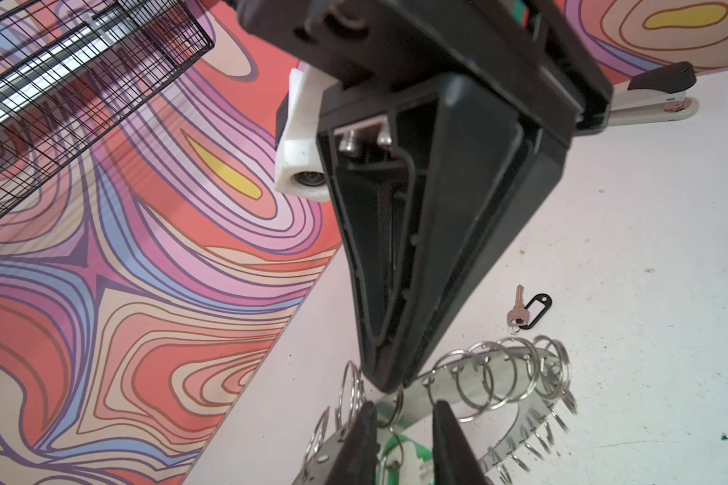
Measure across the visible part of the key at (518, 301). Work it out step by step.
Physical span ≈ 4.8 cm
Opposite edges: (518, 285), (518, 326)
Span in pixels = 326 − 285 = 41 px
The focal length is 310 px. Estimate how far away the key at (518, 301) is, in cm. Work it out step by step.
Depth = focal length × physical span ÷ span in pixels = 310 × 4.8 ÷ 41 = 36.3 cm
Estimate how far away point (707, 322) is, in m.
0.274
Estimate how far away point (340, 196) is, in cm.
10.1
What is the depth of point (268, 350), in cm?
60.9
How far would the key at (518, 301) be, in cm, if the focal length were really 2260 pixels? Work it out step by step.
Depth = focal length × physical span ÷ span in pixels = 2260 × 4.8 ÷ 41 = 264.6 cm
